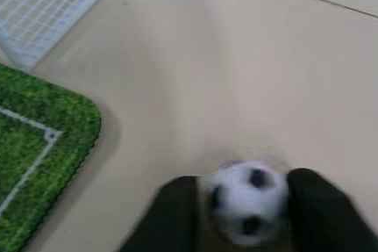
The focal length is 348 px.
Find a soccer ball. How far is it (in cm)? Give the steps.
Position in the image: (247, 201)
Endpoints: (246, 160), (246, 247)
Apparent size = 247 - 160 = 87 px
Real size ≈ 2.1 cm
Depth = focal length · real size / apparent size = 348 · 2.1 / 87 = 8.4 cm
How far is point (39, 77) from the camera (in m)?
0.13
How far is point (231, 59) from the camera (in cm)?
13.5
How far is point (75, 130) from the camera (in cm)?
11.5
